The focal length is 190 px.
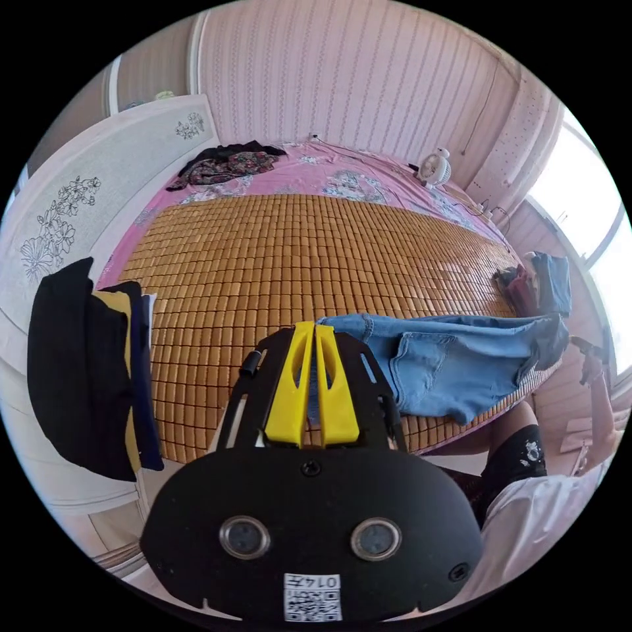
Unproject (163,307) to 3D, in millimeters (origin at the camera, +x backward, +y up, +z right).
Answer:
(-383, 37, -404)

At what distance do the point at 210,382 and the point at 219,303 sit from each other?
18.8 centimetres

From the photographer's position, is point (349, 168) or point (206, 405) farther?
point (349, 168)

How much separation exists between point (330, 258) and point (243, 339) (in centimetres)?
31.9

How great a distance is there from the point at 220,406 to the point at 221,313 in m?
0.21

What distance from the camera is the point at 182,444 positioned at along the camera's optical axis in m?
0.26

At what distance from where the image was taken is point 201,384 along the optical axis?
32.3cm

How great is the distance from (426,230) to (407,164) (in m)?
1.20

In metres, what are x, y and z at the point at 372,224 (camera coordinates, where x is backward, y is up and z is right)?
(-0.630, 0.371, 0.206)

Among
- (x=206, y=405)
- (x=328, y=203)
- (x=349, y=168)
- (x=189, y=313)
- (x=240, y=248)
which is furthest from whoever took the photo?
(x=349, y=168)

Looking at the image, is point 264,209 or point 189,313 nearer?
point 189,313

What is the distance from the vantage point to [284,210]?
0.60 metres

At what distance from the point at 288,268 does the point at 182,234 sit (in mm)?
434

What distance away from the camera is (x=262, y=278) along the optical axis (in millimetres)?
455

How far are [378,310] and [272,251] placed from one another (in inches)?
13.20

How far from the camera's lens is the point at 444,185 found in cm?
114.4

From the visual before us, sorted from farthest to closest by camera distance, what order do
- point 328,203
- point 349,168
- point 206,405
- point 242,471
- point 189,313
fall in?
point 349,168 → point 328,203 → point 189,313 → point 206,405 → point 242,471

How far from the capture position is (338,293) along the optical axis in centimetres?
45.9

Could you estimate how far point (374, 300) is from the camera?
465 millimetres

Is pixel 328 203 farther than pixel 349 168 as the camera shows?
No

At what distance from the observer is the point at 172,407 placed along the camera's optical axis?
0.29m

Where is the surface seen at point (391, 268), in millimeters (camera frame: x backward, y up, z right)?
(-532, 166, 226)

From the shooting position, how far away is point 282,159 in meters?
0.90
